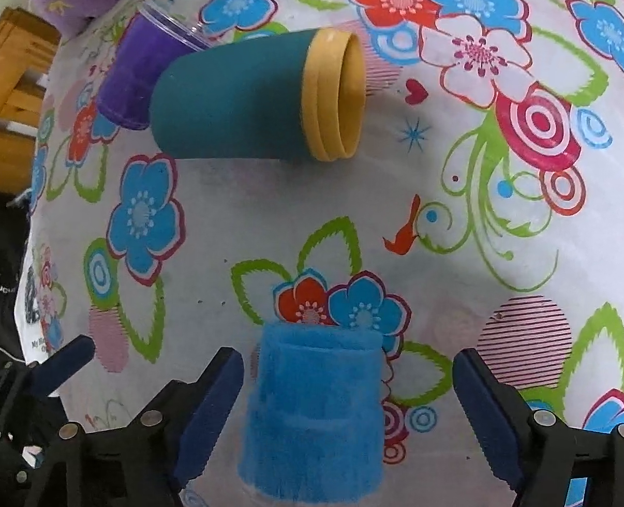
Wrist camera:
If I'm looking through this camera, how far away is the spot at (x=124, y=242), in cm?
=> ~21.2 centimetres
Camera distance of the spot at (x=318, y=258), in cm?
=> ~16.7 centimetres
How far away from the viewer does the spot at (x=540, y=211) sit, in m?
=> ~0.133 metres
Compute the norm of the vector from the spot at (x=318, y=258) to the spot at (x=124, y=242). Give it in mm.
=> ~154 millimetres
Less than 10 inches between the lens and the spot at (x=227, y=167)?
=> yes
